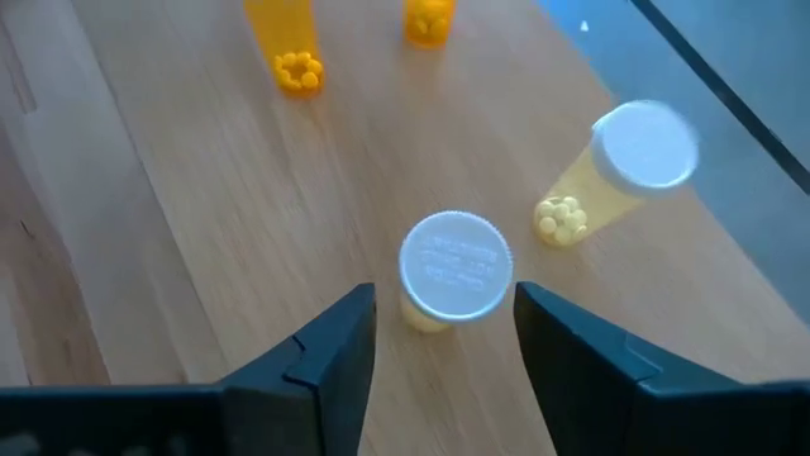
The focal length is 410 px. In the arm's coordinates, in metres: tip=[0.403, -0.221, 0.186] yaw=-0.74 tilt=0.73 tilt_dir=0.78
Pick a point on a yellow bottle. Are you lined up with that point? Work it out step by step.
Yellow bottle: pixel (452, 270)
Where the gripper would land if lowered vertically: (452, 297)
Error right in the image ≈ -0.002 m
Error up in the image ≈ 0.004 m
Image right, in the arm's axes = (cos(yaw), sin(yaw)) = (cos(-0.74), sin(-0.74)) = (0.738, -0.674)
Image up, in the arm's axes = (-sin(yaw), cos(yaw)) = (0.674, 0.738)
Move = error right · image right + error up · image up = -0.002 · (0.738, -0.674) + 0.004 · (0.674, 0.738) = (0.001, 0.004) m
Goal = tip + move = (0.403, -0.221) + (0.001, 0.004) = (0.404, -0.217) m
Distance to move = √(0.001² + 0.004²) = 0.004 m
Lined up (within 0.02 m)? 0.004 < 0.02, so yes
